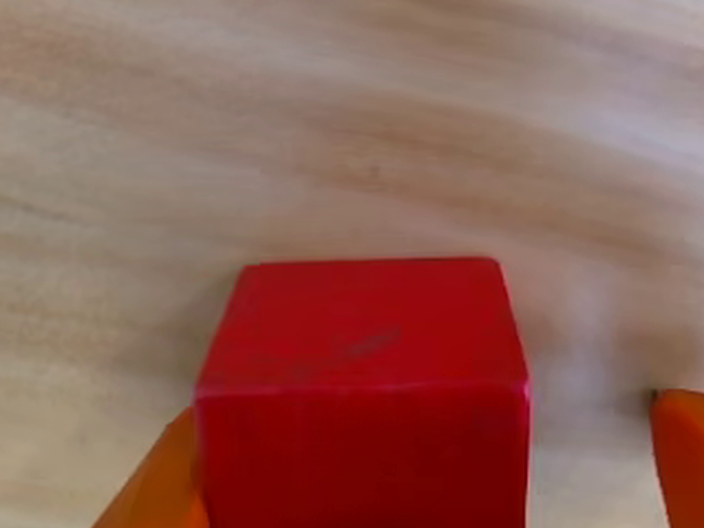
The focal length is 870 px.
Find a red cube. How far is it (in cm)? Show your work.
Pixel: (365, 383)
Endpoints: (202, 450), (527, 443)
Apparent size = √((527 − 202)² + (450 − 443)²) = 325 px
True size ≈ 4.0 cm
Distance from the camera = focal length × true size ÷ apparent size = 870 × 4.0 ÷ 325 = 10.7 cm
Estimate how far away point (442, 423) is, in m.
0.105
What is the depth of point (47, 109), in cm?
12.3
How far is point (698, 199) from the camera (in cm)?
12.8
